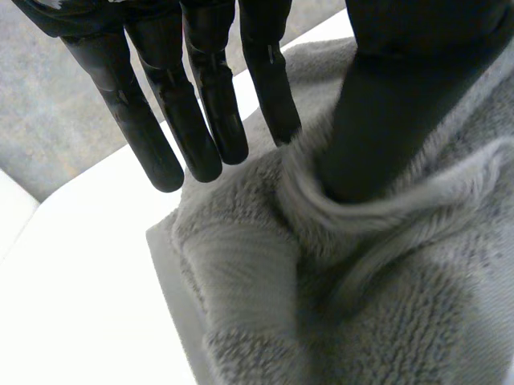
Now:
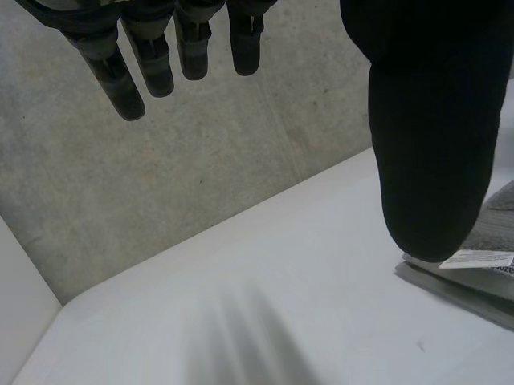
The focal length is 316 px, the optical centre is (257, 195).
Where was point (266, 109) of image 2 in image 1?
out of view
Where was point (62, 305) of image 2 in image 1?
[39, 202]
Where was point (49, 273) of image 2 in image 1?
[17, 172]
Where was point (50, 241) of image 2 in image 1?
[7, 140]
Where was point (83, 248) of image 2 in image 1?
[45, 145]
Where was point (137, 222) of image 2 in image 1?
[96, 113]
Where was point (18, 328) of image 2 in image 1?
out of view
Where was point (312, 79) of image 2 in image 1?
out of view
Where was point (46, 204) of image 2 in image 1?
out of view
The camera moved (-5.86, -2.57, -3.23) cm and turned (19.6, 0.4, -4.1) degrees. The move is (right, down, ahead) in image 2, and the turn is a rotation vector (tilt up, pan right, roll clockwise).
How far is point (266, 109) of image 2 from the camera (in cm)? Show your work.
Match in image 1: out of view, so can't triangulate
Estimated depth ≈ 68.8 cm
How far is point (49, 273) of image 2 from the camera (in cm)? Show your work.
Match in image 1: (17, 172)
Lens distortion: small
With the camera's turn undone = (17, 172) rotated by (-19.6, -0.4, 4.1) degrees = (6, 264)
Parallax in x = 6 - 49 = -43 px
Pixels from centre = 6 - 257 = -251 px
Depth = (focal length · move right - pixels from centre · move ahead) / parallax = (316 · (-5.86) - (-251) · (-3.23)) / (-43) = (-1851.76 - 810.73) / (-43) = -2662.49 / (-43) = 61.9 cm
